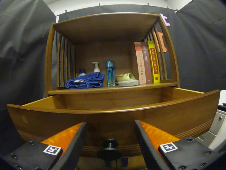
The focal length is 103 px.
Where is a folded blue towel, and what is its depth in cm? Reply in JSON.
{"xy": [85, 81], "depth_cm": 49.7}
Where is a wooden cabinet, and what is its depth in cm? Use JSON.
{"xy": [111, 60], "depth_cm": 74.5}
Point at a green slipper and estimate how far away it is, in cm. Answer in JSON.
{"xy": [128, 79], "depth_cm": 41.8}
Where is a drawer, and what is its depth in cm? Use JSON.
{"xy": [113, 113], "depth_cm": 14.8}
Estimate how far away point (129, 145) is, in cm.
14.8
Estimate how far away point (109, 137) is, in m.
0.149
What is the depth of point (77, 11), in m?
1.189
